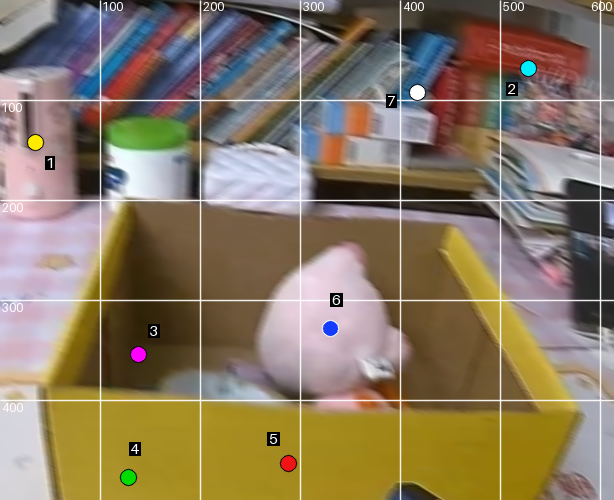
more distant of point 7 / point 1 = Point 7
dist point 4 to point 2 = 853 mm
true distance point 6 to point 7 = 601 mm
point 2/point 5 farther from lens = Point 2
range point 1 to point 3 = 306 mm
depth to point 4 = 259 mm
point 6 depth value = 350 mm
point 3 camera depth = 458 mm
